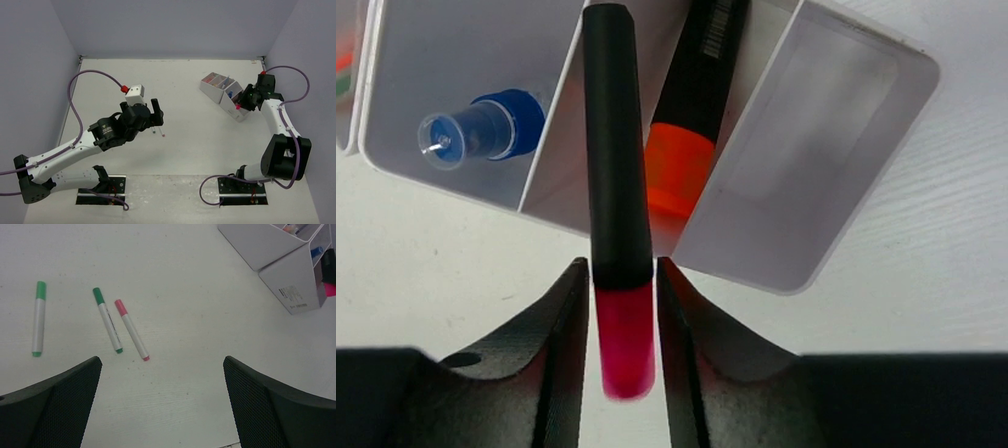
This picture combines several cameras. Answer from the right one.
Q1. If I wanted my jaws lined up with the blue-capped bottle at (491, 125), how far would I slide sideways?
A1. Left 4.0 centimetres

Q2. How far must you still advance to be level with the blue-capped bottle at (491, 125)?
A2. Around 2.8 centimetres

